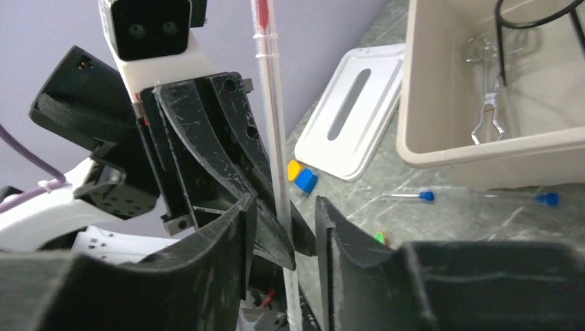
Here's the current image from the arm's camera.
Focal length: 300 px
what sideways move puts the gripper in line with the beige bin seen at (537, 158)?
right: 8.2 in
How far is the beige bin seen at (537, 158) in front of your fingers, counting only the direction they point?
3.3 in
